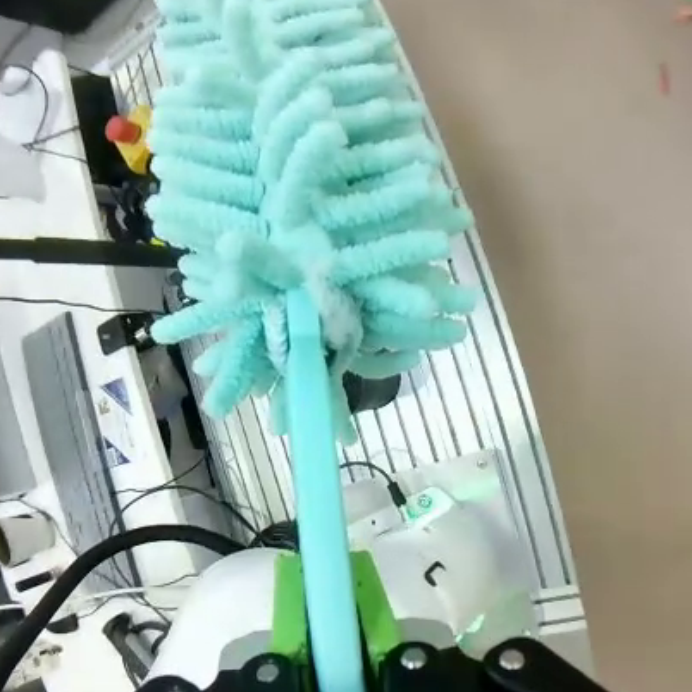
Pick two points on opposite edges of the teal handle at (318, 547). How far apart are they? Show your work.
Real size ≈ 1.0 cm
Endpoints: (300, 550), (348, 544)
Size in pixels = √((348 − 300)² + (550 − 544)²) = 48 px
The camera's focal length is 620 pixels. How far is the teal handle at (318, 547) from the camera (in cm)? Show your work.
Depth = focal length × real size / size in pixels = 620 × 1.0 / 48 = 12.9 cm
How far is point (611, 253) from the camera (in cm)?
46.4
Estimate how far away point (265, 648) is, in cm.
12.5
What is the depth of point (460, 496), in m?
0.702
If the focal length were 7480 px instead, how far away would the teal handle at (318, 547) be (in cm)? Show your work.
Depth = focal length × real size / size in pixels = 7480 × 1.0 / 48 = 155.8 cm
